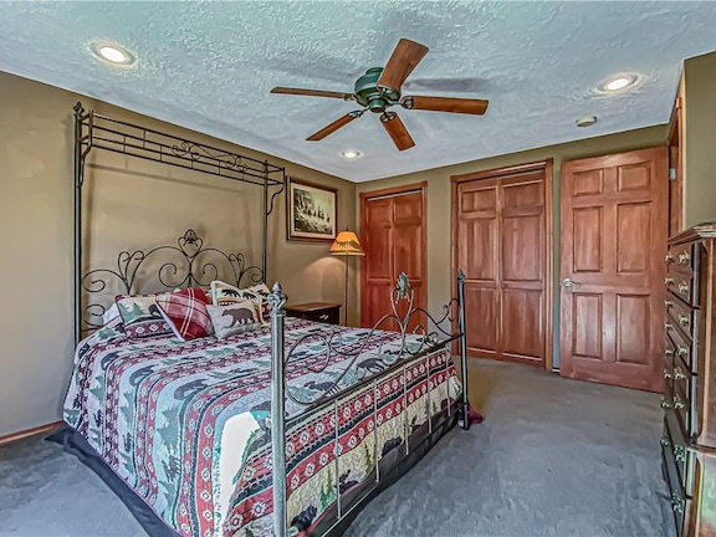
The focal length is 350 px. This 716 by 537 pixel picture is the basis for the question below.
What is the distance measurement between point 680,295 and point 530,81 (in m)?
1.73

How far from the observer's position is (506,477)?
1.99 m

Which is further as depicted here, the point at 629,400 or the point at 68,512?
the point at 629,400

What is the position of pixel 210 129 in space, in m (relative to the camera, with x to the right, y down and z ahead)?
(-1.42, -1.33, 3.34)

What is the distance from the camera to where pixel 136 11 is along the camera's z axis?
1.74 m

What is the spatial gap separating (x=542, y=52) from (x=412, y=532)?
2.70 meters

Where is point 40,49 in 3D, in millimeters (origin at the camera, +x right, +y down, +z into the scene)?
(-1896, -1308, 2049)

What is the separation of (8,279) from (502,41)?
3454mm

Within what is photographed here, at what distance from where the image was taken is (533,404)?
3.01 meters

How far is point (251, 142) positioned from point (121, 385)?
8.94 feet

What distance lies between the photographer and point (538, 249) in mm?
4075

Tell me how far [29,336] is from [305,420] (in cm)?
225

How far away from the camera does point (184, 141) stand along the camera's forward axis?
3099 mm

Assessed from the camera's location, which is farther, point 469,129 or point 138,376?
point 469,129

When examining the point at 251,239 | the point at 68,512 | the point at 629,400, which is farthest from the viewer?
the point at 251,239

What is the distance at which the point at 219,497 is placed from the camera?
3.92 ft

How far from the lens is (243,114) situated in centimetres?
301

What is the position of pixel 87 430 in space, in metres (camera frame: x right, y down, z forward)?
(-1.61, 0.97, 2.05)

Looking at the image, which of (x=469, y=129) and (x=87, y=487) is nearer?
(x=87, y=487)

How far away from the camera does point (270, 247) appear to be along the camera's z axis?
4.13 meters

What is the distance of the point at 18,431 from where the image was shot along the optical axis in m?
2.30

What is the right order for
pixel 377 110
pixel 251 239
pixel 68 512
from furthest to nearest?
pixel 251 239, pixel 377 110, pixel 68 512

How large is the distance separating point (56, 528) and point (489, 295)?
4.24 m
